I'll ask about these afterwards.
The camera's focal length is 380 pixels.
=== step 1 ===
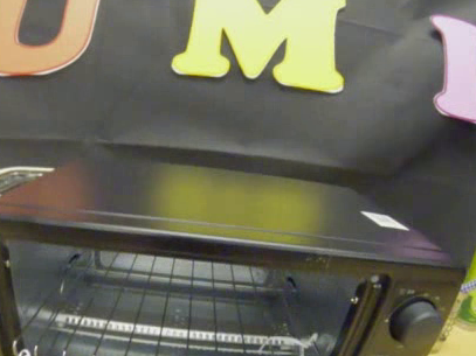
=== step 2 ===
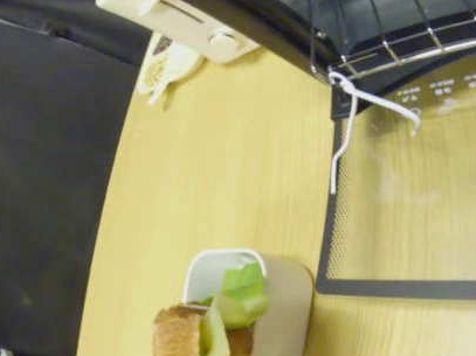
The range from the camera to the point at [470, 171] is 6.8 inches.
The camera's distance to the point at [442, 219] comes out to 6.9 inches.
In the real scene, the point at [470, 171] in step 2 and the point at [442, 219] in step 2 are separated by 1.3 inches, point to point.
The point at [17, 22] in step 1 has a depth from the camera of 26.4 inches.
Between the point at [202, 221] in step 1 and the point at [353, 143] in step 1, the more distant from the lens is the point at [353, 143] in step 1.
